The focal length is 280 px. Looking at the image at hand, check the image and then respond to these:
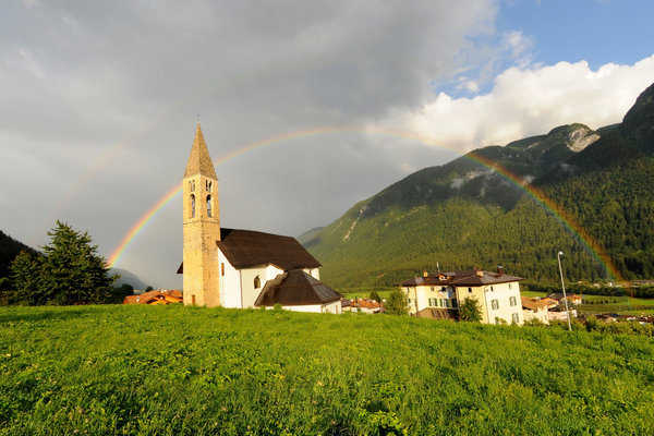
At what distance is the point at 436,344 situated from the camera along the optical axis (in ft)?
30.0

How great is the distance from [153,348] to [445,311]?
52755 millimetres

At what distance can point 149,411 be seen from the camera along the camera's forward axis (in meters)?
3.87

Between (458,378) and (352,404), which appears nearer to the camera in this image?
(352,404)

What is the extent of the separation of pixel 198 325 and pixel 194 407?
1065cm

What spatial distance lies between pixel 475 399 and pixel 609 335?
874 cm

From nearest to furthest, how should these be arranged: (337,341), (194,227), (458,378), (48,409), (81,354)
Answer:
(48,409) → (458,378) → (81,354) → (337,341) → (194,227)

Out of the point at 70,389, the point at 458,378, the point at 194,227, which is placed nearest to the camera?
the point at 70,389

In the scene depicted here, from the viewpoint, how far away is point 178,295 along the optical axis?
54.9m

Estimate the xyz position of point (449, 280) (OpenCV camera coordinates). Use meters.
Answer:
(22.99, 11.75, 52.44)

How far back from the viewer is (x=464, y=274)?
5228 centimetres

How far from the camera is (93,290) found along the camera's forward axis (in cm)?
3478

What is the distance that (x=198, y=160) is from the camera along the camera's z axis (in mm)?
31203

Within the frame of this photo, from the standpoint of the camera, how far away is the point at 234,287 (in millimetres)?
29922

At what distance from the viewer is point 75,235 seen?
35188mm

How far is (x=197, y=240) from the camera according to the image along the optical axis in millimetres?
29438

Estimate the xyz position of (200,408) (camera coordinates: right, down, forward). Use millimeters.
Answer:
(-1846, 2765, 4066)

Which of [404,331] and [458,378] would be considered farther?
[404,331]

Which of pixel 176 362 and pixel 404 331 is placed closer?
pixel 176 362

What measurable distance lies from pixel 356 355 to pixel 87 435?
5.81m

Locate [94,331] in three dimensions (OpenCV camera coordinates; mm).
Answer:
(-9204, 4505, 11062)

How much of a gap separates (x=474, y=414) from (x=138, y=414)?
4881mm

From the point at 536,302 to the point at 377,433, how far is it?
7513cm
